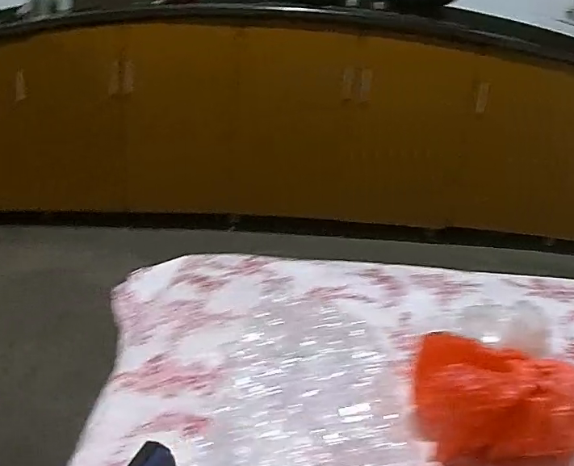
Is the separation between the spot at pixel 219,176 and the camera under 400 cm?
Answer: Yes
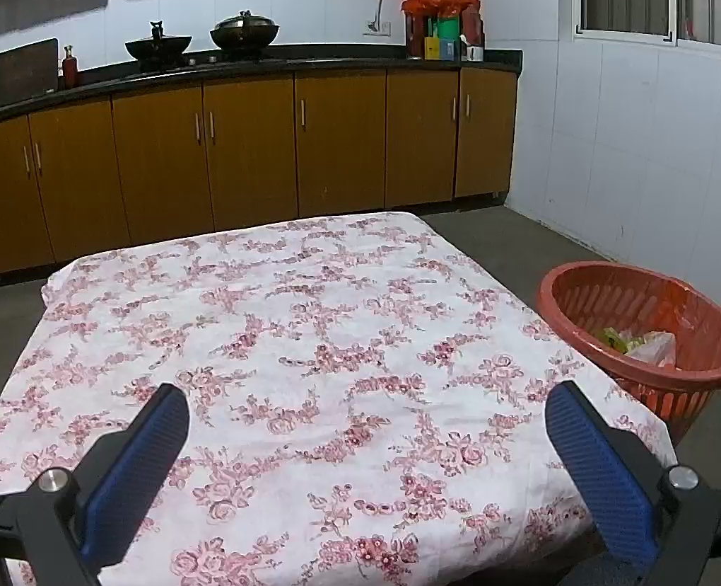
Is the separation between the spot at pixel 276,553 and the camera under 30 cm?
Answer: Yes
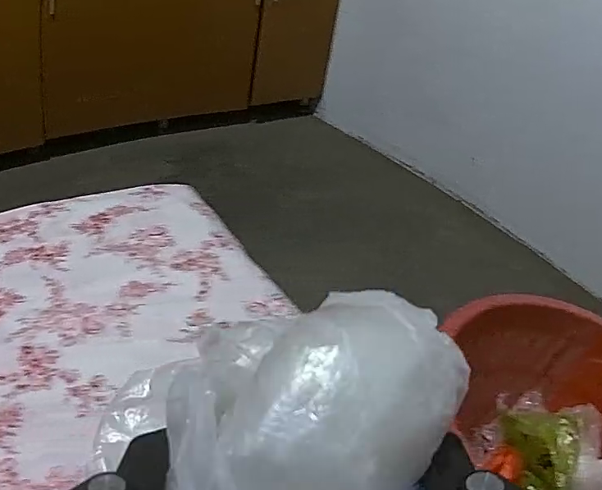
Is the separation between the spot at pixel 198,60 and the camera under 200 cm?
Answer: Yes
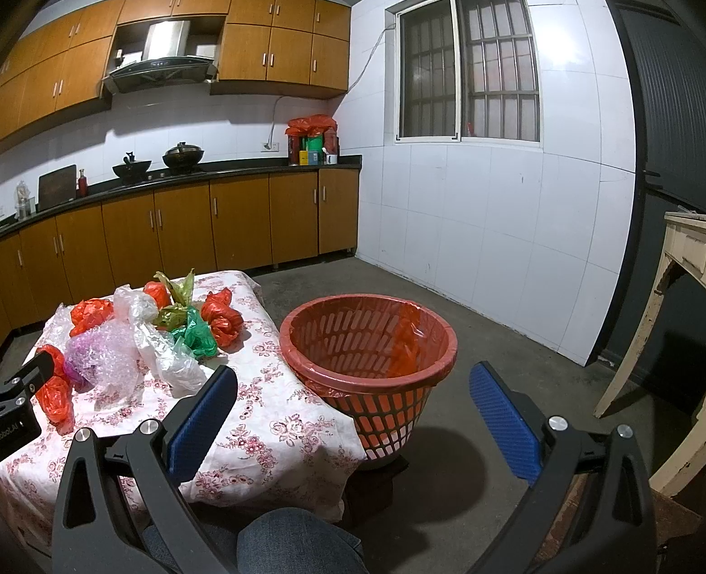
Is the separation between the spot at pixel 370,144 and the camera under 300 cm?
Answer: Yes
